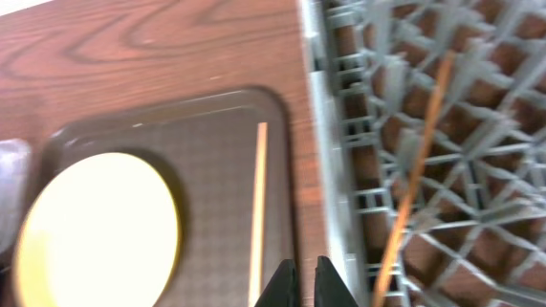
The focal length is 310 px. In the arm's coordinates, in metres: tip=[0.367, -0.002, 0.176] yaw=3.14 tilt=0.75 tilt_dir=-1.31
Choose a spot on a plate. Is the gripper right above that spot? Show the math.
Plate: pixel (95, 258)
Going straight down, the gripper lands at: (349, 271)
Error right in the picture ~ -0.260 m
Error up in the picture ~ 0.009 m
Picture right, in the arm's axes = (cos(yaw), sin(yaw)) = (cos(3.14), sin(3.14)) = (-1.000, 0.002)
Picture up, in the arm's axes = (-sin(yaw), cos(yaw)) = (-0.002, -1.000)
Move = error right * picture right + error up * picture up = -0.260 * (-1.000, 0.002) + 0.009 * (-0.002, -1.000) = (0.260, -0.010) m
Goal = tip + move = (0.367, -0.002) + (0.260, -0.010) = (0.627, -0.012) m
Distance to move = sqrt(0.260**2 + (-0.010)**2) = 0.260 m
Lined up (within 0.02 m)? 0.260 >= 0.02, so no
